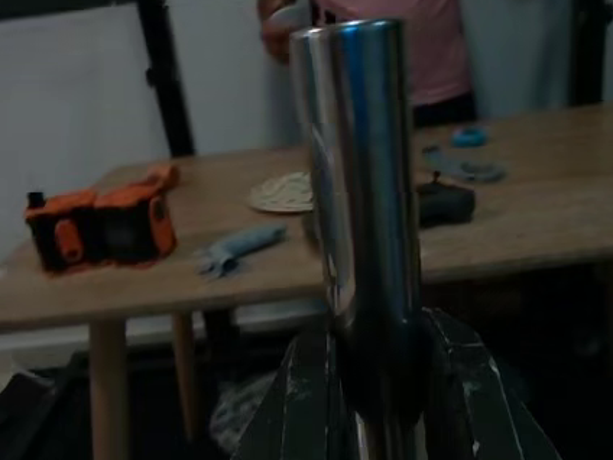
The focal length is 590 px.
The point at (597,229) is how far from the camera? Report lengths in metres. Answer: 0.59m
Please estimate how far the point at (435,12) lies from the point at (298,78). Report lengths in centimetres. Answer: 101cm
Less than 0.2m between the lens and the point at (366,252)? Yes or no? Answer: Yes
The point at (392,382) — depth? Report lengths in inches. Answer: 4in
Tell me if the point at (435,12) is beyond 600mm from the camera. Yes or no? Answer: Yes
